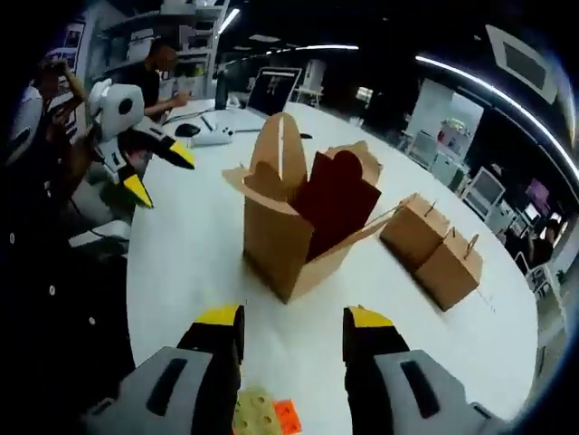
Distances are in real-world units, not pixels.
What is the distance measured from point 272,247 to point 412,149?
10.880ft

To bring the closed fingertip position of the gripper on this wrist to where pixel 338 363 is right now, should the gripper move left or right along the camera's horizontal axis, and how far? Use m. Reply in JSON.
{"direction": "right", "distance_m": 0.037}

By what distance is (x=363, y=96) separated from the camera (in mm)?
4172

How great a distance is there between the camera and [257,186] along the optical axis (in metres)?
0.143

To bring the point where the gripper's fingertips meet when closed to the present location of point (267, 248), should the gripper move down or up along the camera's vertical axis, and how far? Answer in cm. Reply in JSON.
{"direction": "up", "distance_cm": 2.5}

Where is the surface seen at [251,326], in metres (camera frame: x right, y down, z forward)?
(-0.045, 0.114, 0.175)

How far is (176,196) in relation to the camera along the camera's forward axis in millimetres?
301

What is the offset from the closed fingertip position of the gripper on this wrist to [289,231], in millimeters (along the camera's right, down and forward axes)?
(-14, -45, 21)

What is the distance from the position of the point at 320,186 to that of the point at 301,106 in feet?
4.973

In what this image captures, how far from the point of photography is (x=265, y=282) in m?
0.221

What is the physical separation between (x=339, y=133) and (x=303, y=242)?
89.9cm

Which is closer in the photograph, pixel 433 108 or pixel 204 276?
pixel 204 276

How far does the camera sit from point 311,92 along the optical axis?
4825mm

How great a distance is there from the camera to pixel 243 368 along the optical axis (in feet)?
0.452

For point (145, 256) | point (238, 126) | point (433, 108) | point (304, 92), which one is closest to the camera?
point (145, 256)

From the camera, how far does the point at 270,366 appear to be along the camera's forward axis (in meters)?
0.145

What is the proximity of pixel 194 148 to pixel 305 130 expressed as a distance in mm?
489

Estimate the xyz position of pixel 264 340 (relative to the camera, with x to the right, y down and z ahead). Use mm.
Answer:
(-30, 125, 166)

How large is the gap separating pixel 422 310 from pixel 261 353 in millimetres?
240

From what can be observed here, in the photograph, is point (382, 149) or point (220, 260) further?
point (382, 149)

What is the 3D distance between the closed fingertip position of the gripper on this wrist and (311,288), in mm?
103

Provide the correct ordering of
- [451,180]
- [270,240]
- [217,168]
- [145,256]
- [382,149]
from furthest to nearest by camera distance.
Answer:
[451,180]
[382,149]
[217,168]
[145,256]
[270,240]

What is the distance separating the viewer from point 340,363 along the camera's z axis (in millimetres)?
156

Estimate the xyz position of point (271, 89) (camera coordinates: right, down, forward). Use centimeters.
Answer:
(-9.4, -55.5, 68.2)

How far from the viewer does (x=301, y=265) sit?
154mm

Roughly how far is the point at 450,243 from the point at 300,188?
0.244 m

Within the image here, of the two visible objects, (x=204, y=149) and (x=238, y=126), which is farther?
(x=238, y=126)
